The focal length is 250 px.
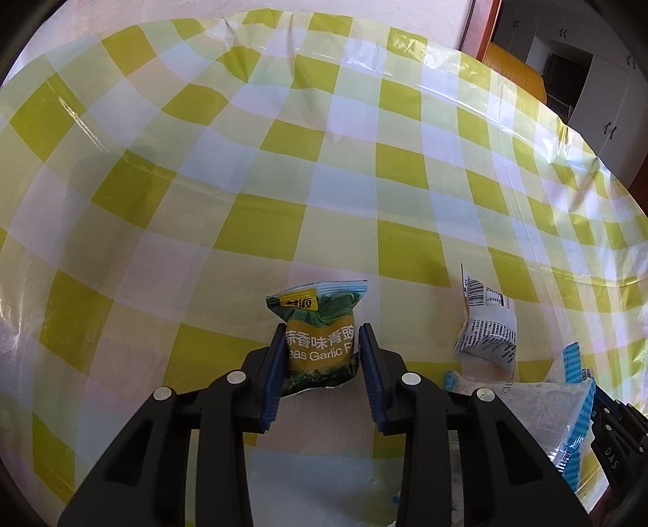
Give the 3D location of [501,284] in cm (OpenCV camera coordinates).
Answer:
(15.1, 1.2, 17.5)

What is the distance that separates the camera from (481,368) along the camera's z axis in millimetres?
130

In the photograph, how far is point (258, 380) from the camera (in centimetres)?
7.9

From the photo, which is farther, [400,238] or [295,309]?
[400,238]

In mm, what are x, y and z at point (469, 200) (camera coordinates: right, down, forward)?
(154, -74, 227)

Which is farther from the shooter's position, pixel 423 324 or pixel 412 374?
pixel 423 324

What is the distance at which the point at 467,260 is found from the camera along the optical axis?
0.185 m

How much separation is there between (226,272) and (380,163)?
0.591 feet

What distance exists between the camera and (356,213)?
0.192 metres

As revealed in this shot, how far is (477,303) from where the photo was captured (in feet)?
0.437

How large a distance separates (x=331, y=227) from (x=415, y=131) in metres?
0.183

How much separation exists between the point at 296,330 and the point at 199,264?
0.082 meters

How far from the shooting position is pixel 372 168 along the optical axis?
22.6 centimetres

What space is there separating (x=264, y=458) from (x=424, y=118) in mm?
358

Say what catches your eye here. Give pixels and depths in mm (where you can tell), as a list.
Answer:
- white packet (488,324): 122 mm
- green pea packet (318,333): 113 mm
- table (284,162): 207 mm
- clear blue-edged bag (555,410)

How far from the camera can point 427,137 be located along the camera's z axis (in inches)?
9.89

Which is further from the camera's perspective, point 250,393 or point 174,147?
point 174,147

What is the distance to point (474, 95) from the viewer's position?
25.1 cm
